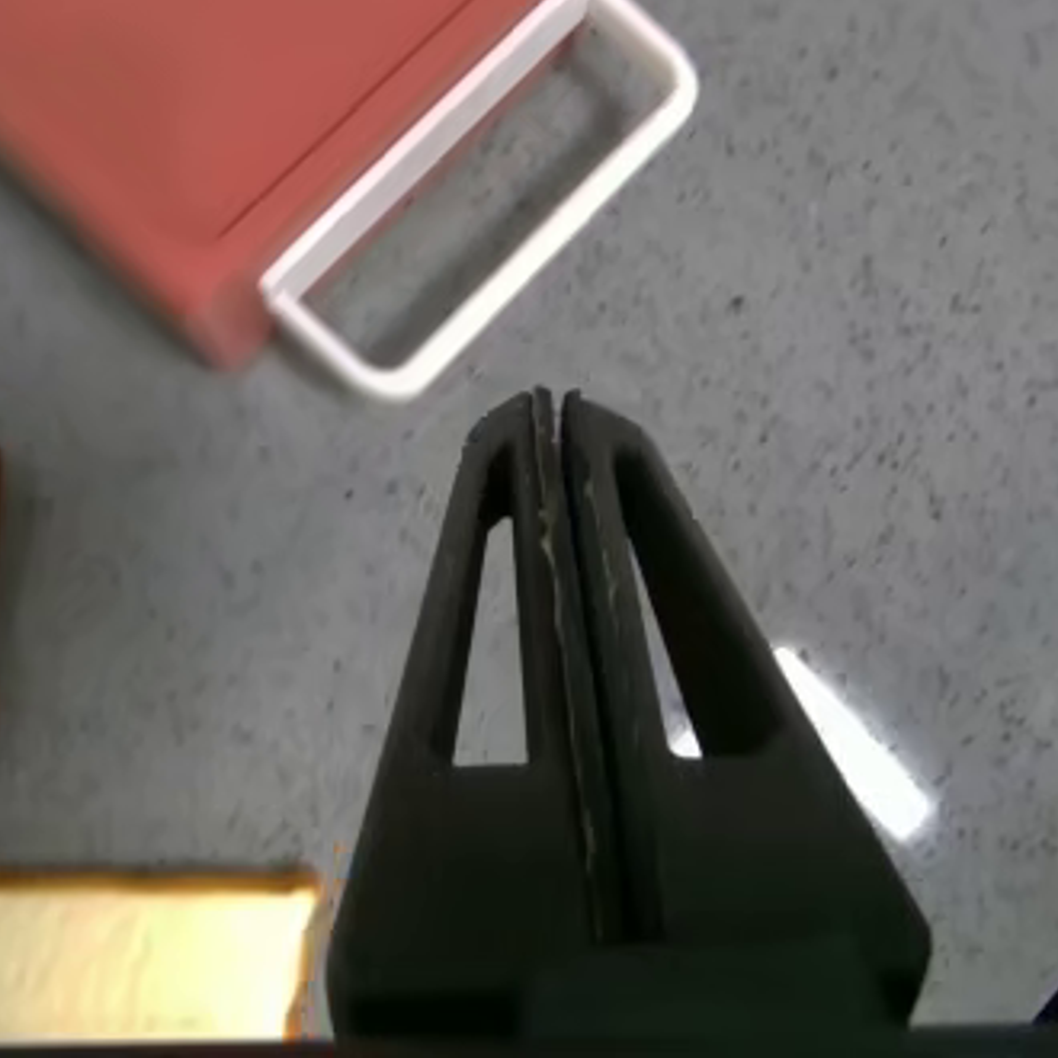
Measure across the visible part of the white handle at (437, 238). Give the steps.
True size ≈ 14.9 cm
Endpoints: (316, 357), (656, 26)
Size in pixels = √((656 − 316)² + (357 − 26)²) = 475 px
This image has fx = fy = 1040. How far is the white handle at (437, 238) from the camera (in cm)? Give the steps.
Depth = focal length × true size ÷ size in pixels = 1040 × 14.9 ÷ 475 = 32.6 cm
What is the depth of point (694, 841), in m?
0.073
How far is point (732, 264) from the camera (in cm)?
36.4
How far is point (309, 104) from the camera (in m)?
0.282
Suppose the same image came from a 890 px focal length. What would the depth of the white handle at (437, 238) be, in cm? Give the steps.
Depth = focal length × true size ÷ size in pixels = 890 × 14.9 ÷ 475 = 27.9 cm
